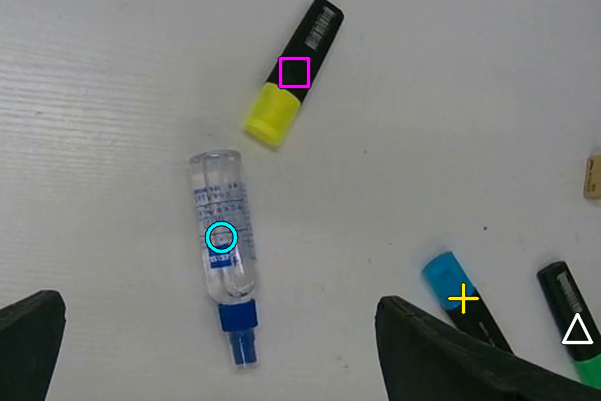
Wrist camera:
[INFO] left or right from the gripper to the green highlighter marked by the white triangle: right
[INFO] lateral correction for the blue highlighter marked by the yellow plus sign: 161 mm right
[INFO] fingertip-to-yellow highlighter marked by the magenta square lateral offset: 42 mm right
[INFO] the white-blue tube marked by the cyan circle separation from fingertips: 151 mm
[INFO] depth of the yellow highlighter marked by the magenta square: 329 mm
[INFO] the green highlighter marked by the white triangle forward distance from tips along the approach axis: 112 mm
